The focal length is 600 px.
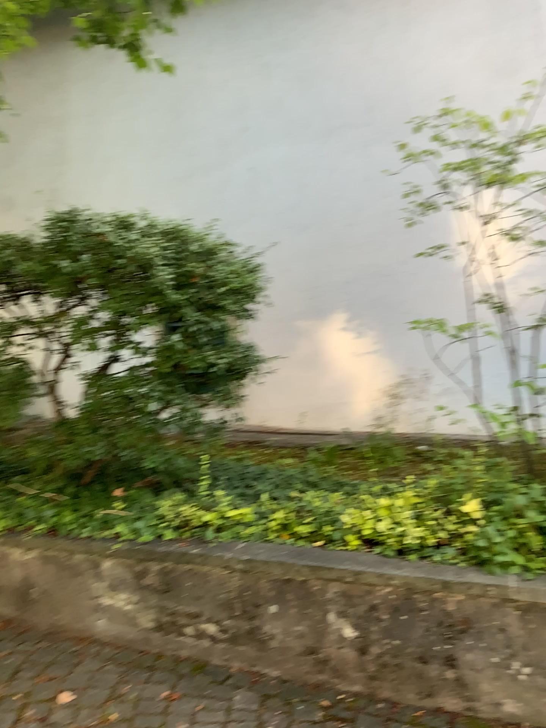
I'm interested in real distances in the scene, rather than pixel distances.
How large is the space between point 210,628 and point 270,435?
5.88 ft

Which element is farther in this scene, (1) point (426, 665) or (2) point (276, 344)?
(2) point (276, 344)

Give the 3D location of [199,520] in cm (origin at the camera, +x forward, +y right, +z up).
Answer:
(268, -32, -73)

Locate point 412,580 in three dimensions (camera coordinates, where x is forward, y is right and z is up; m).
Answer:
(2.18, 0.51, -0.81)

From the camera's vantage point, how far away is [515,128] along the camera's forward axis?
9.25ft

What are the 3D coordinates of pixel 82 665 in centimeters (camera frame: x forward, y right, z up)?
(233, -73, -120)

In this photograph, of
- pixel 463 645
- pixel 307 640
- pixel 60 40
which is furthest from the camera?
pixel 60 40

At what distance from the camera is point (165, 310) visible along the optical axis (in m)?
2.71

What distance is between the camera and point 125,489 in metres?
3.15

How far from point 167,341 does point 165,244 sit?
16.9 inches

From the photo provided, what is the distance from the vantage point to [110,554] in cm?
277

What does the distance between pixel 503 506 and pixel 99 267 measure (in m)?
2.02

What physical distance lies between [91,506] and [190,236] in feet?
4.53

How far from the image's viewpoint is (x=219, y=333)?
2.77 metres

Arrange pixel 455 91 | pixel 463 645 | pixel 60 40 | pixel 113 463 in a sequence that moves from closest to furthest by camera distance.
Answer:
1. pixel 463 645
2. pixel 455 91
3. pixel 113 463
4. pixel 60 40

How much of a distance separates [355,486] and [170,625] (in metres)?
1.03

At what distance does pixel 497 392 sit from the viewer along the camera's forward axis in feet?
14.7

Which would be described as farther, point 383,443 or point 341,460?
point 383,443

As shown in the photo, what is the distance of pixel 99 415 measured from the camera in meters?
3.21

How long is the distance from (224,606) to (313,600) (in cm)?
40

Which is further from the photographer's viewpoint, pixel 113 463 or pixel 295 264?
pixel 295 264

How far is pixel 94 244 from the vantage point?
2.82 meters

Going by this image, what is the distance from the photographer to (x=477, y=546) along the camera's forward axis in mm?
2193
